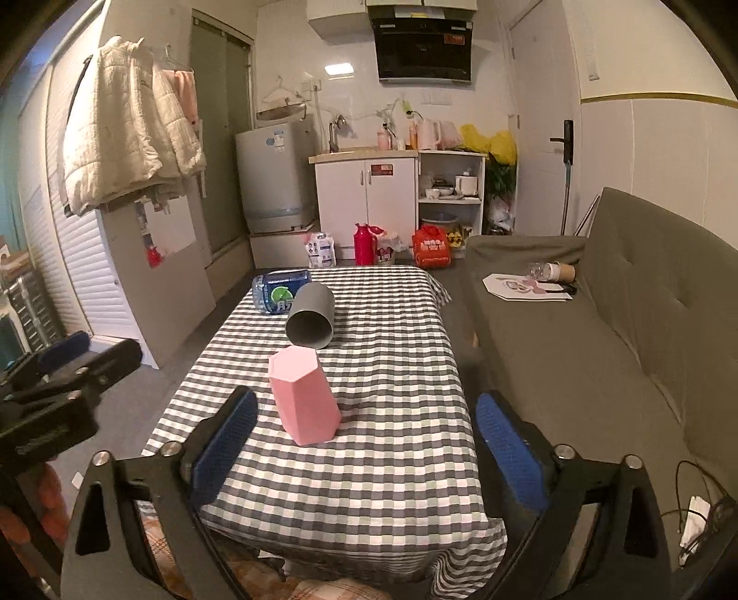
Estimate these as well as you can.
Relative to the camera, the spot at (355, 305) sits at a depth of 528 millimeters.
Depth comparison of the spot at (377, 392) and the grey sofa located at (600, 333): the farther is the grey sofa located at (600, 333).
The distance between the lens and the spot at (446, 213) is 2025 millimeters.
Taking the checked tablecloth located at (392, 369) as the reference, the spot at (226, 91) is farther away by 1060 millimeters.
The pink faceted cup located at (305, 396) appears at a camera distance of 249 millimeters.
